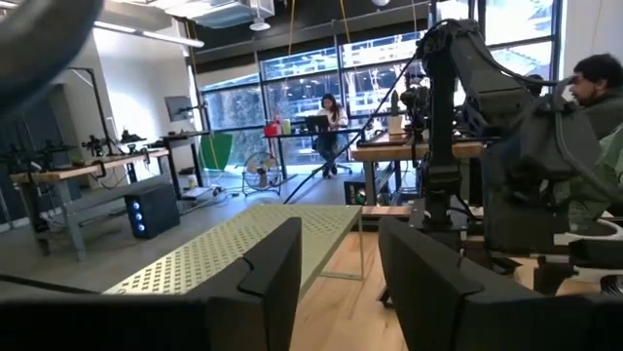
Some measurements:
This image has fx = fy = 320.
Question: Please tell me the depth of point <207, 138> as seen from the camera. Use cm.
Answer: ~493.4 cm.

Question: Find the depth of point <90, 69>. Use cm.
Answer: ~371.9 cm.

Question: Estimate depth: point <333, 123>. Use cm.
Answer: ~394.4 cm.

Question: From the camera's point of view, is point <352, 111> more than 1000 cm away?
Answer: No.

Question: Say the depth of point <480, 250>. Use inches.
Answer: ~23.5 in.

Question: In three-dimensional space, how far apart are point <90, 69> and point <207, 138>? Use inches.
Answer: ~67.6 in.

